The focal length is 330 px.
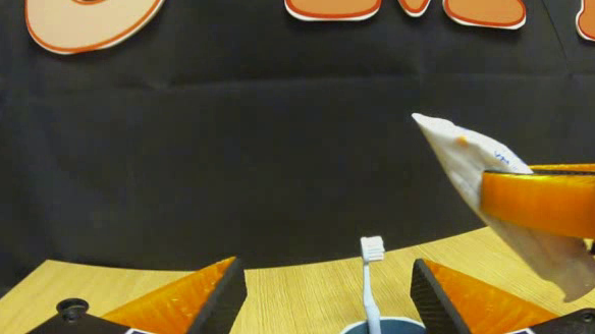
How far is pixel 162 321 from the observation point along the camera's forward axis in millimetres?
93

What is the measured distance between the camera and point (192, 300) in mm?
111

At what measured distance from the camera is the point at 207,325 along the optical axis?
9.9 centimetres

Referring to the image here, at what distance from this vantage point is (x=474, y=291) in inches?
4.17

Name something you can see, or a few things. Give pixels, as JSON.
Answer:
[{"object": "soft white toothpaste", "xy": [465, 156]}, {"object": "slim white toothbrush", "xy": [373, 302]}]

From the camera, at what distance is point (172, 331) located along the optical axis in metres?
0.09

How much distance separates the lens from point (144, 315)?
3.73 inches

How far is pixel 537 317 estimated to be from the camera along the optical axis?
77 mm
